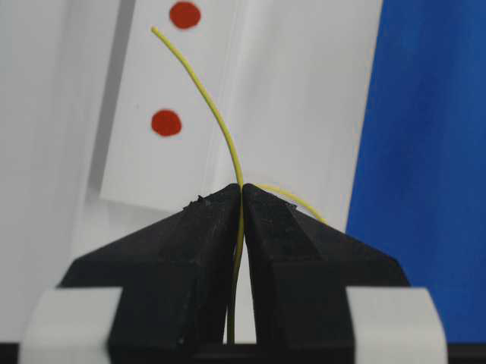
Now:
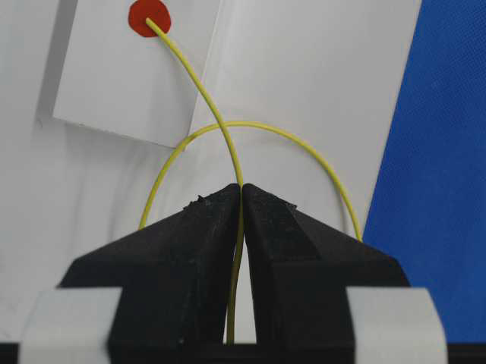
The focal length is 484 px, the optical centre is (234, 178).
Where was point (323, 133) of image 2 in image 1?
[303, 196]
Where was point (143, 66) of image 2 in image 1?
[164, 157]
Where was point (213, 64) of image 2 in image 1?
[215, 151]
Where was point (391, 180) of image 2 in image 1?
[361, 228]
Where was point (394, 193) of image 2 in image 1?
[364, 239]
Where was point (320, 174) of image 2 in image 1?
hidden
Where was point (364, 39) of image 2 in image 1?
[328, 123]
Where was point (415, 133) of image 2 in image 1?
[376, 190]
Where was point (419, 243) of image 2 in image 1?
hidden
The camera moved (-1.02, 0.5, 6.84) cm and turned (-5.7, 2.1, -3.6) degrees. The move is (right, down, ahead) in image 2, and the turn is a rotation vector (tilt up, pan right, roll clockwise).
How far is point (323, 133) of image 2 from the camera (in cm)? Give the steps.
Match in image 1: (303, 196)
Lens distortion: small
With the camera's turn undone = (303, 196) rotated by (5.7, -2.1, 3.6) degrees = (285, 152)
Parallax in x = 285 − 323 = -38 px
Pixels from centre = 285 − 234 = 51 px
Depth = (focal length × move right − pixels from centre × move ahead) ÷ parallax = (484 × (-1.02) − 51 × 6.84) ÷ (-38) = (-493.68 − 348.84) ÷ (-38) = -842.52 ÷ (-38) = 22.2 cm
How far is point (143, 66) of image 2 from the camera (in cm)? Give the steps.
Match in image 1: (164, 157)
Lens distortion: small
With the camera's turn undone = (164, 157) rotated by (5.7, -2.1, 3.6) degrees = (148, 103)
Parallax in y = 103 − 66 = 37 px
Pixels from centre = 103 − 178 = -75 px
Depth = (focal length × move down − pixels from centre × move ahead) ÷ parallax = (484 × 0.5 − (-75) × 6.84) ÷ 37 = (242 − (-513)) ÷ 37 = 755 ÷ 37 = 20.4 cm
